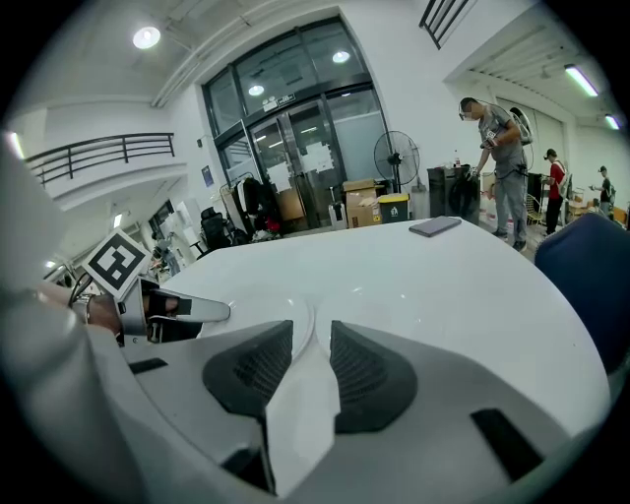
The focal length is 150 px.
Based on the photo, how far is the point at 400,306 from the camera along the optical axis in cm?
18.6

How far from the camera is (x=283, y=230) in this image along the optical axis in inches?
137.35

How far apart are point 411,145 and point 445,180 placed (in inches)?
34.60

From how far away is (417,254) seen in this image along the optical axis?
275mm

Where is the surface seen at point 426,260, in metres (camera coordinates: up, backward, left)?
(-0.021, -0.251, -0.220)

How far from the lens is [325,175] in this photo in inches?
106.77

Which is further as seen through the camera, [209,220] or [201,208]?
[201,208]

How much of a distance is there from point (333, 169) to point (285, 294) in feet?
9.422

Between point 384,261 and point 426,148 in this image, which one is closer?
point 384,261

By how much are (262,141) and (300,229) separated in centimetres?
212.5

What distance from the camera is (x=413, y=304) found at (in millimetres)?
181

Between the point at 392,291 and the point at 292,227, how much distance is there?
329.9 cm

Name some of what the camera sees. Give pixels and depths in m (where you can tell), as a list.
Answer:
- pedestal fan (396, 158): 1.807 m
- person (497, 166)

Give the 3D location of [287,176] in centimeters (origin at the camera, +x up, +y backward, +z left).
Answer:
(151.3, -288.1, 54.9)

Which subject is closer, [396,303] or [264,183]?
[396,303]

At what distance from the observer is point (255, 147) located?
2722mm

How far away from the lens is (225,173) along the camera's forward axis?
10.176ft

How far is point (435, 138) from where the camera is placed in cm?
164.1
